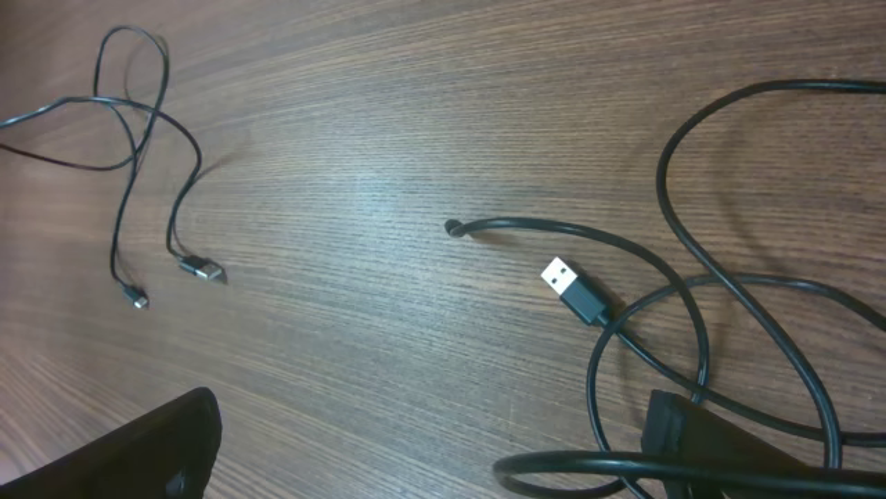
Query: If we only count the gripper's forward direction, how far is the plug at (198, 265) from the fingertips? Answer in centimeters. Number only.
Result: 21.7
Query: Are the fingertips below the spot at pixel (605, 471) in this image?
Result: no
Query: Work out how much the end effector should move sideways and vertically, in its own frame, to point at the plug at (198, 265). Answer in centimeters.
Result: left 17.6, down 7.5
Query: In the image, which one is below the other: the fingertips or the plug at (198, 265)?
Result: the fingertips
